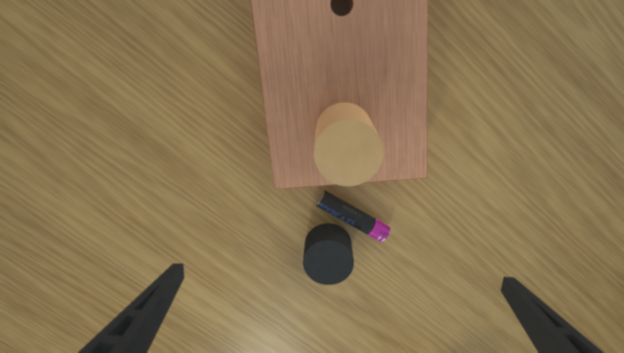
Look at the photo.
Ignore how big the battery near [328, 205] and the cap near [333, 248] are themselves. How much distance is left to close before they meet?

About 0.6 cm.

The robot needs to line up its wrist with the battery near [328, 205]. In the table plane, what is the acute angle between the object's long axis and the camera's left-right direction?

About 30 deg.

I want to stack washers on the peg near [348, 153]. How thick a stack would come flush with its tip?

About 4.0 cm.

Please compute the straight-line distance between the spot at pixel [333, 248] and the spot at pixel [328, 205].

About 2.3 cm.

